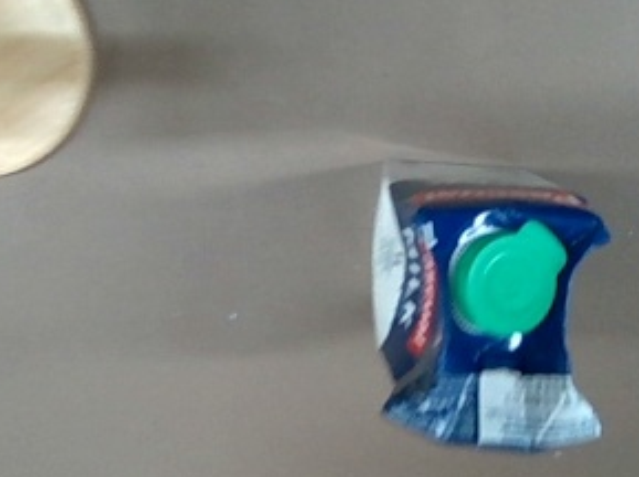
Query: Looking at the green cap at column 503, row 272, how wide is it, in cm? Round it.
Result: 4 centimeters
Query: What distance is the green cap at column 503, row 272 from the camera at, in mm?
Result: 254 millimeters
